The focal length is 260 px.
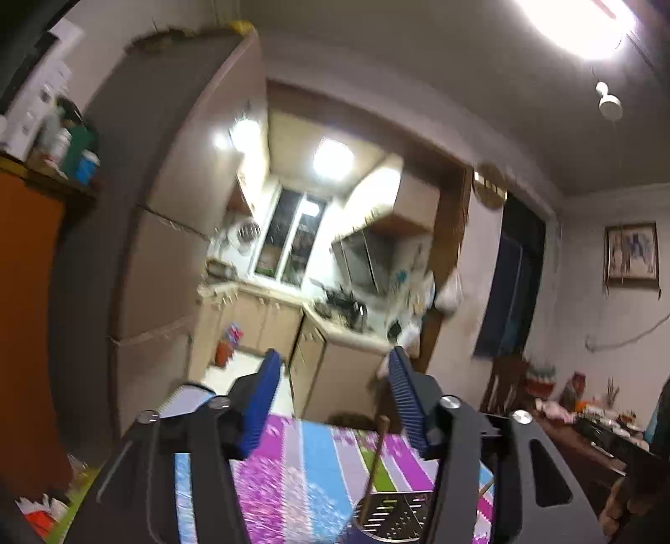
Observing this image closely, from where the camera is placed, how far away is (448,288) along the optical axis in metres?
1.381

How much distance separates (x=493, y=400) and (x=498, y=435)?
2047mm

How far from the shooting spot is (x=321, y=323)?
1.904 metres

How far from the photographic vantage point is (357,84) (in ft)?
4.064

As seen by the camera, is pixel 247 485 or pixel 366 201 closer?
pixel 247 485

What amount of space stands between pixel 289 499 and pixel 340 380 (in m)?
1.347

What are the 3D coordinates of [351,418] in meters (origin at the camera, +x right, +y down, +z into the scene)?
(0.119, 0.897, 1.567)

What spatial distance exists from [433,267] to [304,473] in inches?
58.54

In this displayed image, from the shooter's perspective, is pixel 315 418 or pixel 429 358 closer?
pixel 429 358

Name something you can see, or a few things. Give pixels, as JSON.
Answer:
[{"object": "dark blue holder", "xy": [364, 534]}, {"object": "dark table", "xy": [586, 444]}, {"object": "thin wooden handle", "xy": [378, 450]}]

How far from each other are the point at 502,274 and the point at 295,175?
2686 millimetres

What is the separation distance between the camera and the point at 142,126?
47.2 centimetres

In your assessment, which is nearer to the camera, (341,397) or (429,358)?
(429,358)

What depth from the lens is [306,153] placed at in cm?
248.3

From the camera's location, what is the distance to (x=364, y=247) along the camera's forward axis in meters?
2.329

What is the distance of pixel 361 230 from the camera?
2.276 meters

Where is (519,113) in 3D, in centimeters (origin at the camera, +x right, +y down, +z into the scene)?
(125.1, -115.8, 109.6)

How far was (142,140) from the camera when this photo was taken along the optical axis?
47.5 cm
